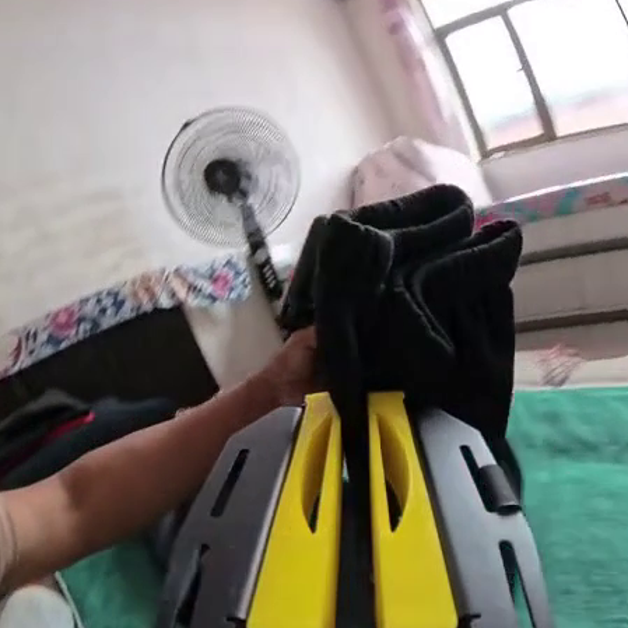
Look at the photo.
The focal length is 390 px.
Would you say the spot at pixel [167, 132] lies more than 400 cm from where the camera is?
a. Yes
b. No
b

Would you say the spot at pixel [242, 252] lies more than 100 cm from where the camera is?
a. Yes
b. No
a

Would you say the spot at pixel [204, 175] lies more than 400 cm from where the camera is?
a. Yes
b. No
b

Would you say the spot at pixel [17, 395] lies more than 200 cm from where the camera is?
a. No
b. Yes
a

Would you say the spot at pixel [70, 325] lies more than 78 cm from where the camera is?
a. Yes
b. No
a

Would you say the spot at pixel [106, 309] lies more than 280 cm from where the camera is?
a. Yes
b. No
b

